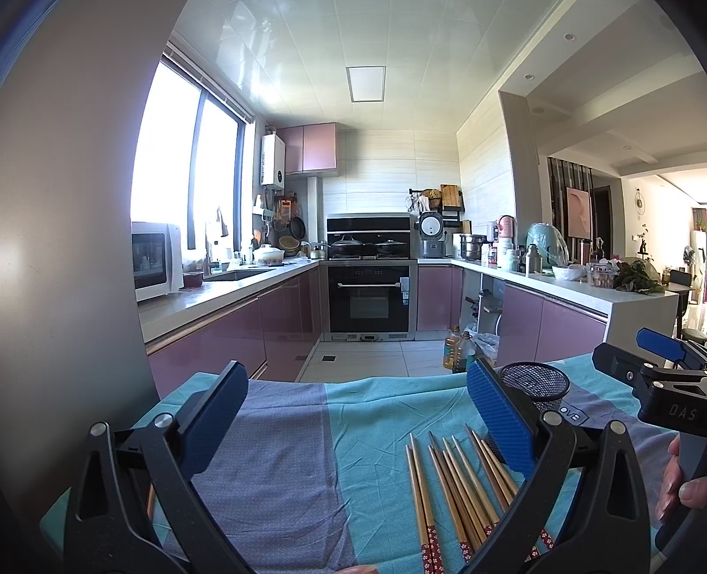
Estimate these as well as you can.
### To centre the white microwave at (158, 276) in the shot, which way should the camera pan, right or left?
Left.

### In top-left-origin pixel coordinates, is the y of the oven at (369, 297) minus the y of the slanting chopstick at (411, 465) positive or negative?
Negative.

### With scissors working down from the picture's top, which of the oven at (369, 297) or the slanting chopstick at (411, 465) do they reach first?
The oven.

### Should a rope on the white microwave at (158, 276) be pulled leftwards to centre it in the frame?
No.

